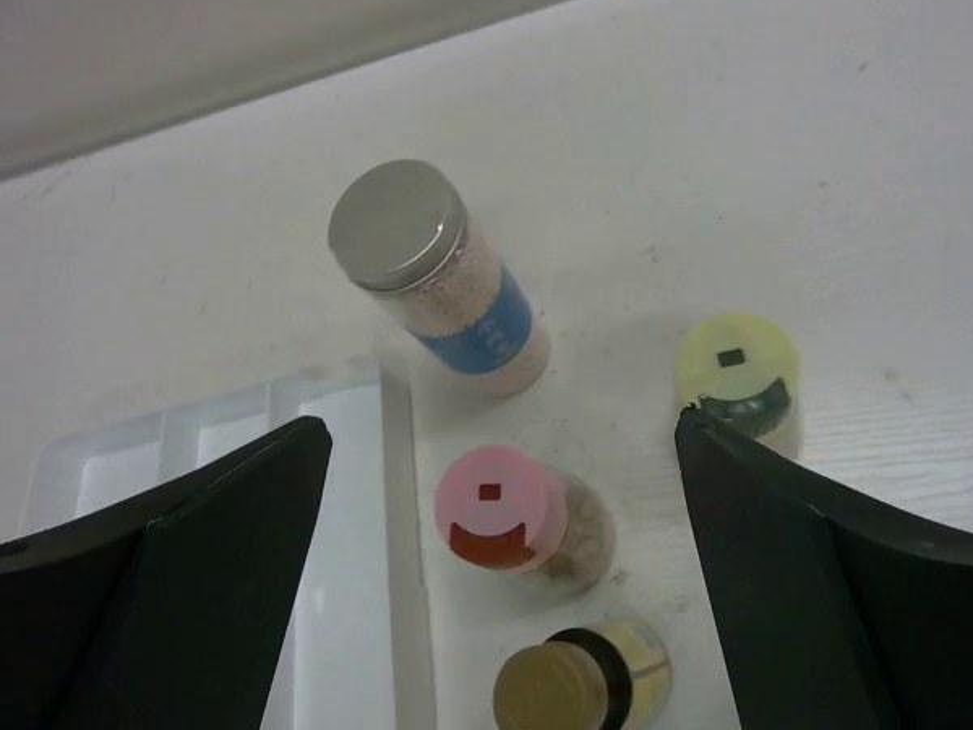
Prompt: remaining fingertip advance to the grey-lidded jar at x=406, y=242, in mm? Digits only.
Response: 116

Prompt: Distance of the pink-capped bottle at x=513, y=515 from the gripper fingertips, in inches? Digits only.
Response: 4.1

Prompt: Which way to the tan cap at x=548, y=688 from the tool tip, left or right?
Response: right

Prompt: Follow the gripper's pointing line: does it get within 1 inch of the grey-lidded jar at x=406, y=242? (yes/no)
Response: No.

